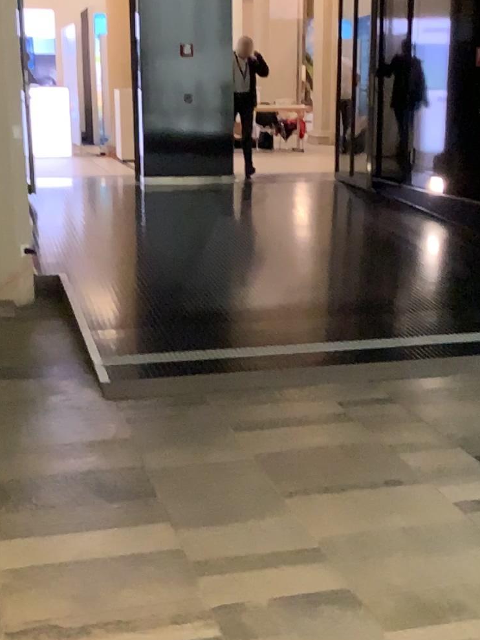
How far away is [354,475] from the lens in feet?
13.4

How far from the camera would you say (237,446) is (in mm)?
4429

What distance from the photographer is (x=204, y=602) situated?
311cm

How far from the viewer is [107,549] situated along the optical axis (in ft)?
11.4

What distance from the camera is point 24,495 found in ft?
12.8

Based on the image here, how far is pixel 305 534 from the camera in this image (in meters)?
3.57
